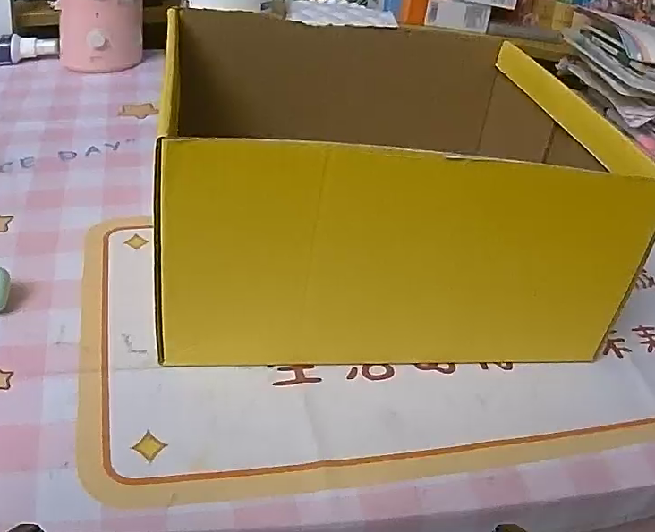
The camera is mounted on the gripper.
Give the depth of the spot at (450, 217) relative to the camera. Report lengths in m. About 0.278 metres from the camera.
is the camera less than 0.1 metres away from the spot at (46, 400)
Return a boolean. False
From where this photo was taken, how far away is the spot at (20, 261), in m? 0.350 metres.
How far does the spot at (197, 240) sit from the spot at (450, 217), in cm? approx 10.4 centimetres
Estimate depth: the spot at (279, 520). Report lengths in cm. Somewhere near 24.3 centimetres.
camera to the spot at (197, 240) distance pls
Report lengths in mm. It's roughly 263 millimetres from the lens.
